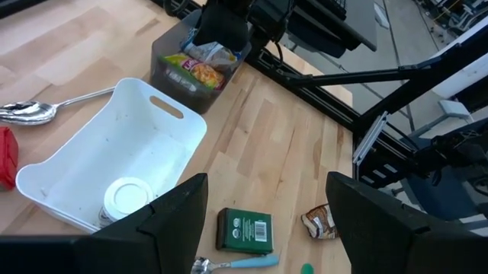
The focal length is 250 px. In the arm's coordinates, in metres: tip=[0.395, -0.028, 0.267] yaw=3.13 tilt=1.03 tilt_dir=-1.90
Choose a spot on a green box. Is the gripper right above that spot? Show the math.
Green box: at (245, 227)
Spot straight below the gripper: (155, 264)
Gap right in the image ≈ 0.115 m
Gap up in the image ≈ 0.054 m
Image right, in the arm's axes = (cos(yaw), sin(yaw)) = (cos(3.13), sin(3.13)) = (-1.000, 0.012)
Image up, in the arm's axes = (-sin(yaw), cos(yaw)) = (-0.012, -1.000)
Move = gap right × image right + gap up × image up = 0.115 × (-1.000, 0.012) + 0.054 × (-0.012, -1.000) = (-0.116, -0.053) m
New position = tip + move = (0.395, -0.028) + (-0.116, -0.053) = (0.279, -0.081) m
Distance to move = √((-0.116)² + (-0.053)²) = 0.128 m
Lined up (within 0.02 m)? 0.128 ≥ 0.02, so no
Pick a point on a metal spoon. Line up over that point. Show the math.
Metal spoon: at (31, 113)
Spot straight below the gripper: (155, 264)
Gap right in the image ≈ -0.197 m
Gap up in the image ≈ 0.167 m
Image right, in the arm's axes = (cos(yaw), sin(yaw)) = (cos(3.13), sin(3.13)) = (-1.000, 0.012)
Image up, in the arm's axes = (-sin(yaw), cos(yaw)) = (-0.012, -1.000)
Move = gap right × image right + gap up × image up = -0.197 × (-1.000, 0.012) + 0.167 × (-0.012, -1.000) = (0.195, -0.169) m
New position = tip + move = (0.395, -0.028) + (0.195, -0.169) = (0.590, -0.197) m
Distance to move = √(0.195² + (-0.169)²) = 0.258 m
Lined up before the move (within 0.02 m)? 0.258 ≥ 0.02, so no
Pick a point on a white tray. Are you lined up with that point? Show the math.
White tray: at (138, 143)
Spot straight below the gripper: (155, 264)
Gap right in the image ≈ -0.060 m
Gap up in the image ≈ 0.167 m
Image right, in the arm's axes = (cos(yaw), sin(yaw)) = (cos(3.13), sin(3.13)) = (-1.000, 0.012)
Image up, in the arm's axes = (-sin(yaw), cos(yaw)) = (-0.012, -1.000)
Move = gap right × image right + gap up × image up = -0.060 × (-1.000, 0.012) + 0.167 × (-0.012, -1.000) = (0.058, -0.168) m
New position = tip + move = (0.395, -0.028) + (0.058, -0.168) = (0.453, -0.196) m
Distance to move = √(0.058² + (-0.168)²) = 0.178 m
Lined up (within 0.02 m)? 0.178 ≥ 0.02, so no
